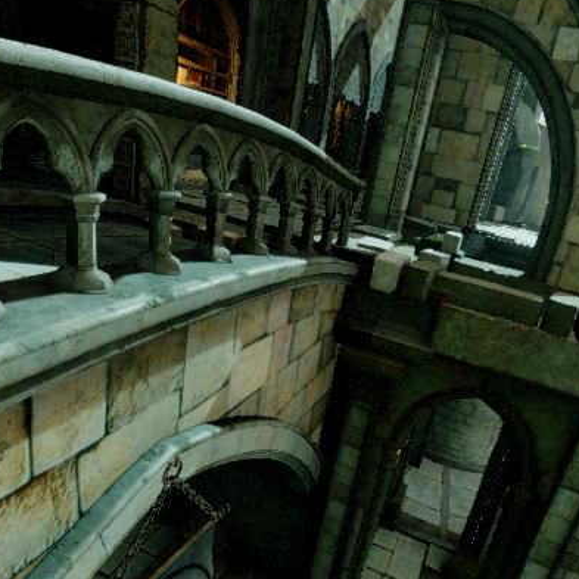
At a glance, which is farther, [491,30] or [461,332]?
[491,30]

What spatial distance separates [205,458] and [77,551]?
1.46 metres

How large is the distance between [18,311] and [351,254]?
5.22 metres

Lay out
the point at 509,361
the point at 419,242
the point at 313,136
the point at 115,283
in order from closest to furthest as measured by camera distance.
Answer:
the point at 115,283 < the point at 509,361 < the point at 419,242 < the point at 313,136

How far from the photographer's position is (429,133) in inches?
552

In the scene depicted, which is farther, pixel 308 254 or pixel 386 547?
pixel 386 547

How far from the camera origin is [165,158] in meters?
3.41

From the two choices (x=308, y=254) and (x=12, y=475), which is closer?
(x=12, y=475)

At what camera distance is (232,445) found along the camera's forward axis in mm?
4821

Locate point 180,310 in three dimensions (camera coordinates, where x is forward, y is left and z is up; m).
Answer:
(3.30, 0.73, -0.16)

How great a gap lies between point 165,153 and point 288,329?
111 inches

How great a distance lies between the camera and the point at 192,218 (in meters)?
8.36

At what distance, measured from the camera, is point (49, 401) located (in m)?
2.75

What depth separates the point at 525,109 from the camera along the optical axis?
738 inches

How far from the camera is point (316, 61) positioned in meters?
14.3

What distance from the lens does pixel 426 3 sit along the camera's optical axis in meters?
9.58

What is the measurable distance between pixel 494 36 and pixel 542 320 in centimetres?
629

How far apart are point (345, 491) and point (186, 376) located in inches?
211

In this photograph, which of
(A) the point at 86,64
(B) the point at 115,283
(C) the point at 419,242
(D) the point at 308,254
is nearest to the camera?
(A) the point at 86,64

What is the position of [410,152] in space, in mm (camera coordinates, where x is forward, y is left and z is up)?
(10398, -2679, 2955)

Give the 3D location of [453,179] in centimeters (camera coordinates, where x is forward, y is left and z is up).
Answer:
(1396, -491, 325)

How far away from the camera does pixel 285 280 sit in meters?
4.92

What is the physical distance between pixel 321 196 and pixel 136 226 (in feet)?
10.1
